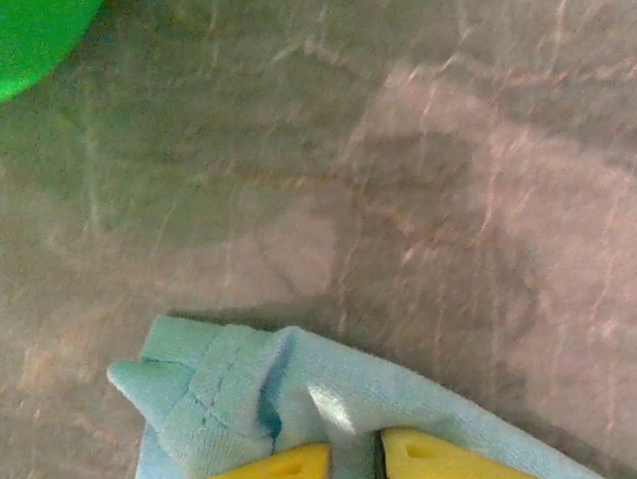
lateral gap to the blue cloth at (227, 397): 2.3 centimeters to the left
